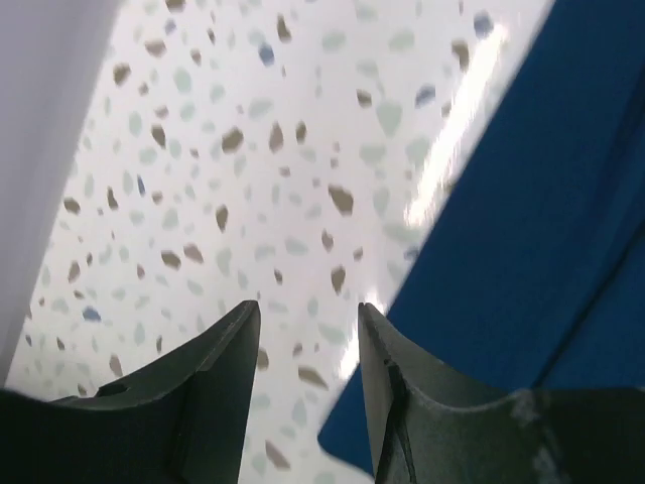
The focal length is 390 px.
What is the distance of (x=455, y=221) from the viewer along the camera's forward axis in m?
0.266

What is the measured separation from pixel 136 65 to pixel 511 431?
39.2 cm

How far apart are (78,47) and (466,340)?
407mm

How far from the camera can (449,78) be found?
0.265m

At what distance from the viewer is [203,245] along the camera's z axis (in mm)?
324

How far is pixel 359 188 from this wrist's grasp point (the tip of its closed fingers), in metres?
0.155

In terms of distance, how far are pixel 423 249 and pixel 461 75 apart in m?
0.120

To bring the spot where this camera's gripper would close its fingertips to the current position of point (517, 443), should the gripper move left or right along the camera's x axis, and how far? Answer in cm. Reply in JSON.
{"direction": "right", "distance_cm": 2.5}

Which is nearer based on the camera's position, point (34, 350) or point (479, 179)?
point (479, 179)

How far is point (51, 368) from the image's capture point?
376mm

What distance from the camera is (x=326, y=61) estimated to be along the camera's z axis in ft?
0.948

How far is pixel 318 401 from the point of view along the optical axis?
299mm

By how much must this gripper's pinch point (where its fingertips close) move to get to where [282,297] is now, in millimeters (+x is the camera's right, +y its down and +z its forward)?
(-28, 16, 157)

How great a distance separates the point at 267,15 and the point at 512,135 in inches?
8.00

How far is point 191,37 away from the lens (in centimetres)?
32.0

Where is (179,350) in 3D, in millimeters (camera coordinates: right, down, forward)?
(-37, 26, 96)

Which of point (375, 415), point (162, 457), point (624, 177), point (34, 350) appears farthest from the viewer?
point (34, 350)

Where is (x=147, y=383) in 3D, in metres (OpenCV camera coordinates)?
(-0.035, 0.026, 0.074)

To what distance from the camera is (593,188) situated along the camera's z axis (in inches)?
9.39

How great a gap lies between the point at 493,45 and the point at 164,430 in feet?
0.940

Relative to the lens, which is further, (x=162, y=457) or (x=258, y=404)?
(x=258, y=404)

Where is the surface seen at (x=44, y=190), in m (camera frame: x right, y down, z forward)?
(-0.271, -0.053, 0.371)

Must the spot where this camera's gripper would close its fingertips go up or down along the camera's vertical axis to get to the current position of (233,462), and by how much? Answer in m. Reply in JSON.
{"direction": "down", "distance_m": 0.034}

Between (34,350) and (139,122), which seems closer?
(139,122)

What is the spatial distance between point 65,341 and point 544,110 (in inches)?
17.45

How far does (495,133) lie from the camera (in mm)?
256

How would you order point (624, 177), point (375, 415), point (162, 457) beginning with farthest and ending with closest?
point (624, 177) → point (375, 415) → point (162, 457)
